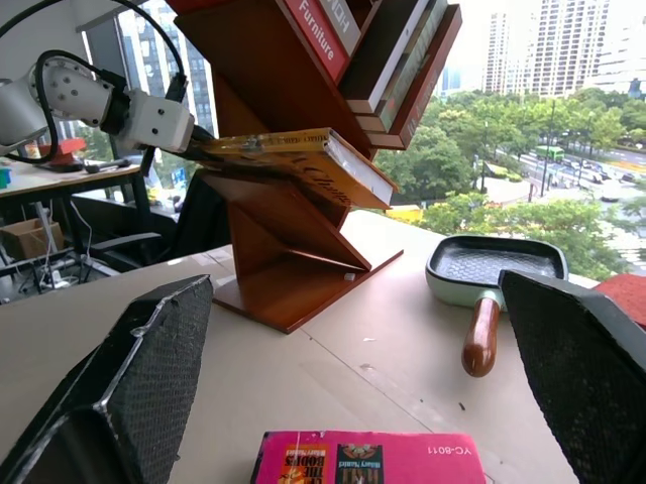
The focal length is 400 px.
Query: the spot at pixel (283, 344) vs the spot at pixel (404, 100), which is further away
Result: For the spot at pixel (283, 344) versus the spot at pixel (404, 100), the deeper object is the spot at pixel (404, 100).
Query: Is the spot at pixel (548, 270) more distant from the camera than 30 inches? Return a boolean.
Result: false
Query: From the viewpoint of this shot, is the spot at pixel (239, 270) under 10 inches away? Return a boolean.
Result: false
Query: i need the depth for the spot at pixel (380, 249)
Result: In camera coordinates, the spot at pixel (380, 249) has a depth of 26.2 inches.
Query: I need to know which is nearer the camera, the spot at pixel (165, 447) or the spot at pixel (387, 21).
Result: Comparing the spot at pixel (165, 447) with the spot at pixel (387, 21), the nearer to the camera is the spot at pixel (165, 447).
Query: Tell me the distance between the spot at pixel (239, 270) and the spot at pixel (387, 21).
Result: Between the spot at pixel (239, 270) and the spot at pixel (387, 21), the distance is 15.2 inches.
